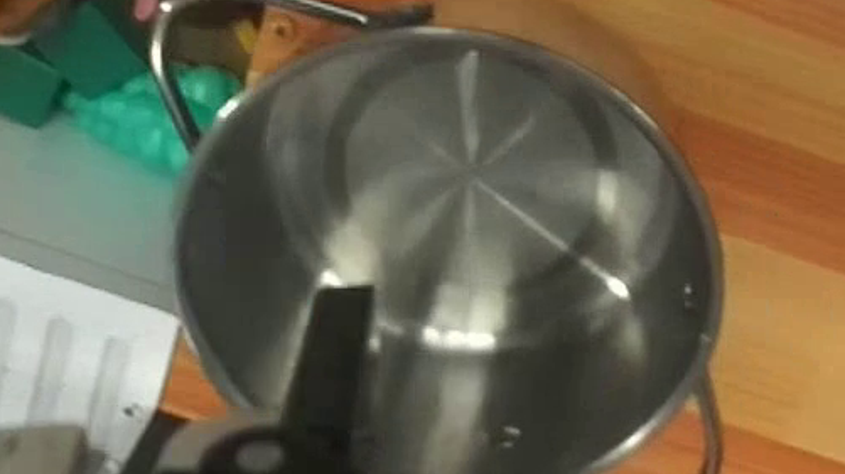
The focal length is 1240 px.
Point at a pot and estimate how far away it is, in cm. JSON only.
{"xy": [474, 193], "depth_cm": 34.9}
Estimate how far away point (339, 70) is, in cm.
31.3
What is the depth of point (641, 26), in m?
0.347
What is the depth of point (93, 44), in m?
0.456
